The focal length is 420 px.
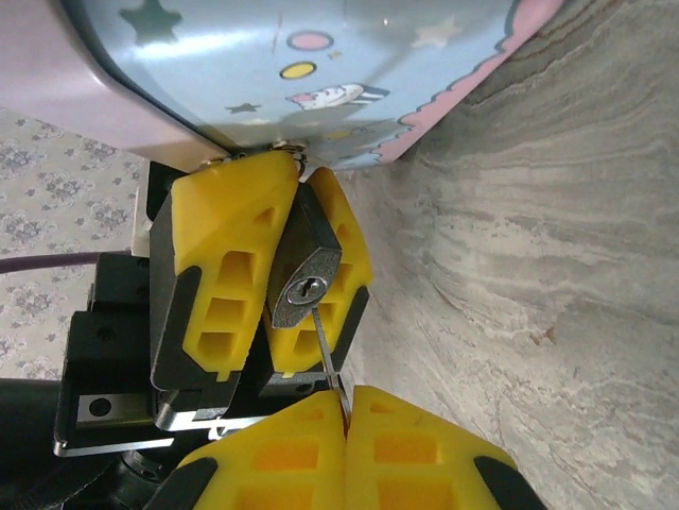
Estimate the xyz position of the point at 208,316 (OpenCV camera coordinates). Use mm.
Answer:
(-36, 16, 112)

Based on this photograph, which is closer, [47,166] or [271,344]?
[271,344]

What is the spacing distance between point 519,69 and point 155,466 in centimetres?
18.7

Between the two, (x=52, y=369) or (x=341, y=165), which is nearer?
(x=341, y=165)

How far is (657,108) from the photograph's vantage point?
76 millimetres

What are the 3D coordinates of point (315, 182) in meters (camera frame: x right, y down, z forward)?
(-0.007, -0.021, 0.117)

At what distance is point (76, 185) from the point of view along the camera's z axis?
0.665 metres

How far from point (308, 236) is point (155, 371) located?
2.15 inches

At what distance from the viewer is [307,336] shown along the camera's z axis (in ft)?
0.428

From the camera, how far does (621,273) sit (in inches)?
3.52

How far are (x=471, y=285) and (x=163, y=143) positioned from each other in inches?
4.45

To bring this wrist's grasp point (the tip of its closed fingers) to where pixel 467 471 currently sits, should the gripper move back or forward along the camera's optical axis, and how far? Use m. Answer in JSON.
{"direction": "back", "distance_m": 0.034}

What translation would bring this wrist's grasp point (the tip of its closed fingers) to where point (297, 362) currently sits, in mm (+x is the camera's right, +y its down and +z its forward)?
(-15, -1, 38)

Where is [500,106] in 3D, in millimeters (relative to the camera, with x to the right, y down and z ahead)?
(46, -43, 119)

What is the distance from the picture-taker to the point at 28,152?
2.153 feet

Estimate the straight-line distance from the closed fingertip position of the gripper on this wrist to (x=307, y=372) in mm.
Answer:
44

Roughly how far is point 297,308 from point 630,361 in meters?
0.080

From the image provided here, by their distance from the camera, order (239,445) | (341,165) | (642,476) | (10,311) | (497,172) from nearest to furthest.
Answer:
(239,445)
(642,476)
(497,172)
(341,165)
(10,311)

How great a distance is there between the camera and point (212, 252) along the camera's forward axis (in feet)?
0.339

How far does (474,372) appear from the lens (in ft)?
0.536

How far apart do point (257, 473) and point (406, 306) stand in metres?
0.173

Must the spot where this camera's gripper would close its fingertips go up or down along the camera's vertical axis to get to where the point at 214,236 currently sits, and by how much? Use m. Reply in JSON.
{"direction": "up", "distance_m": 0.040}

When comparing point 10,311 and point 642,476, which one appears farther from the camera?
point 10,311

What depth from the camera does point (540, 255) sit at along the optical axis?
4.48 inches

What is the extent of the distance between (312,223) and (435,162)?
8.0cm

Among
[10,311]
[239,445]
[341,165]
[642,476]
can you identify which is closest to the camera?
[239,445]

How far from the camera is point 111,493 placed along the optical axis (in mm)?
182
